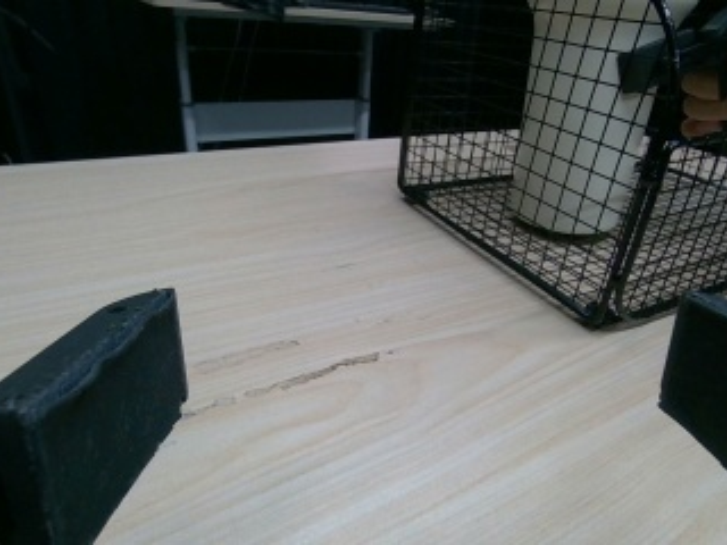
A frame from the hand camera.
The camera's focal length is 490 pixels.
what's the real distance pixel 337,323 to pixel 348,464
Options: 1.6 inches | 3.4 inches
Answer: 3.4 inches
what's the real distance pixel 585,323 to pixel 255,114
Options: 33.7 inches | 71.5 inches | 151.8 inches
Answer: 71.5 inches
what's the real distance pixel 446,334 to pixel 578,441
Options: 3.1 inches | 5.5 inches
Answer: 3.1 inches
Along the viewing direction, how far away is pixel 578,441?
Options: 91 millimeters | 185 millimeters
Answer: 185 millimeters
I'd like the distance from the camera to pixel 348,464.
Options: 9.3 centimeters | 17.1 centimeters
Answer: 17.1 centimeters
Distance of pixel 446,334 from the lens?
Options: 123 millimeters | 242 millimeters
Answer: 242 millimeters
